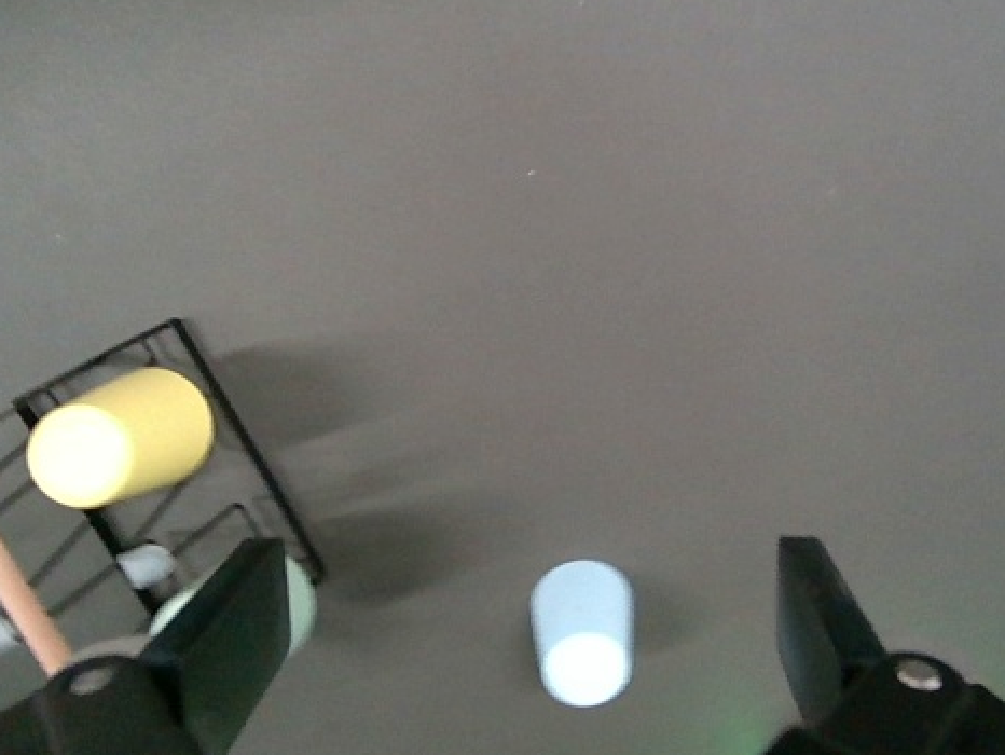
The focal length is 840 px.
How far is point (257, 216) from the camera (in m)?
0.585
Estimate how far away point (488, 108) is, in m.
0.580
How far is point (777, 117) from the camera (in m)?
0.592
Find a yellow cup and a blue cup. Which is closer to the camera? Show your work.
Yellow cup: pixel (119, 438), depth: about 45.4 cm
Blue cup: pixel (583, 628), depth: about 57.5 cm
Comparison: 45.4 < 57.5
Answer: yellow cup
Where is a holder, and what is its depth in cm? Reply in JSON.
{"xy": [257, 477], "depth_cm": 62.2}
